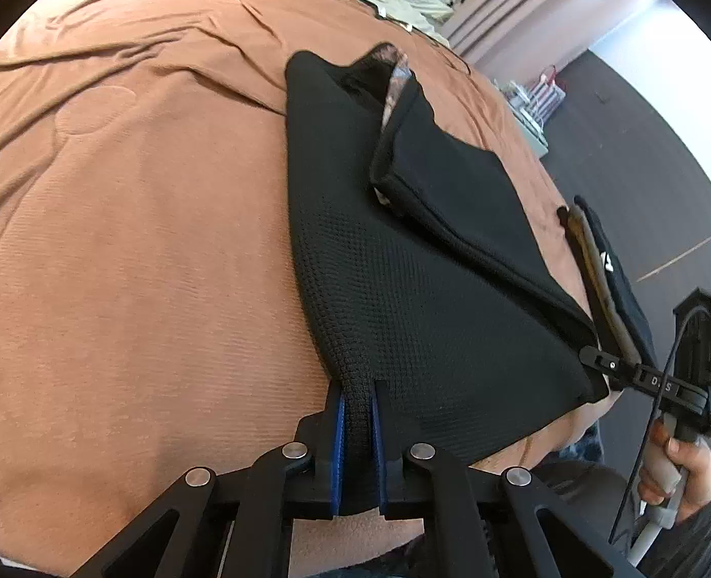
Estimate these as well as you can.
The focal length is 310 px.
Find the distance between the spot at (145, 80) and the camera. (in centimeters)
13.9 cm
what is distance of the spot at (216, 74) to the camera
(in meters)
0.168 m
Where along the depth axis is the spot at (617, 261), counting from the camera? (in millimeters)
519 mm
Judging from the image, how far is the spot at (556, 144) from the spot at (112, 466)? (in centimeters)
193.4 cm
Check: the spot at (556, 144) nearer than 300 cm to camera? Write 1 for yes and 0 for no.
1
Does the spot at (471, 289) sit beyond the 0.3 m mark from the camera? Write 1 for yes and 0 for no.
0
